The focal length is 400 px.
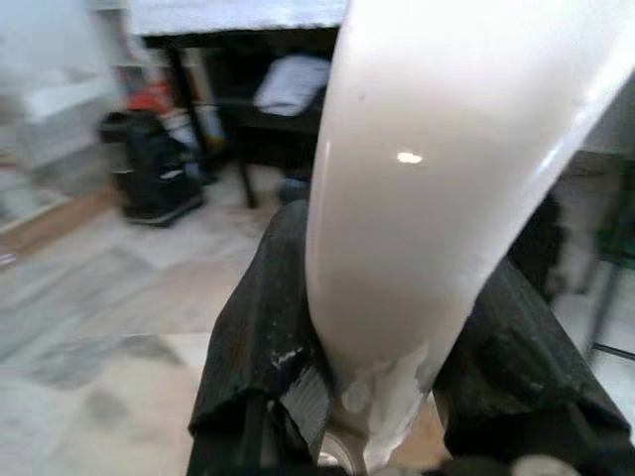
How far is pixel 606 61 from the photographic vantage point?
0.061 m

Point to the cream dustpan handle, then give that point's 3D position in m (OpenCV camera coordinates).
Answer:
[437, 169], at (0.021, -0.011, 0.071)

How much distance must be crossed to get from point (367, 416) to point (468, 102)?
5.7cm

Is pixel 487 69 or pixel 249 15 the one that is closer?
pixel 487 69

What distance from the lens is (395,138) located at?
71 millimetres

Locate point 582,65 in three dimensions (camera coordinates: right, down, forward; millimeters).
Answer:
(40, -25, 62)

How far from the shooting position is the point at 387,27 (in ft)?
0.229

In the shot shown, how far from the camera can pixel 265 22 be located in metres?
1.116

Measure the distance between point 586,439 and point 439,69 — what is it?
0.238ft

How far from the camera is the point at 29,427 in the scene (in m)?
0.914

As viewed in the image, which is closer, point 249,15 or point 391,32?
point 391,32

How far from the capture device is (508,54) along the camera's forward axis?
6.3 centimetres

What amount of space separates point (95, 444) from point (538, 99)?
3.497 ft

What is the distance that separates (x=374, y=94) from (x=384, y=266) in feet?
0.108

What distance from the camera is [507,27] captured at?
6.2cm

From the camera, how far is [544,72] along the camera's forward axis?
0.205 feet

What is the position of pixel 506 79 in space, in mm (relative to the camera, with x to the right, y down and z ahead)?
(29, -24, 63)

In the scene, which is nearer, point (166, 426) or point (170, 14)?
point (166, 426)
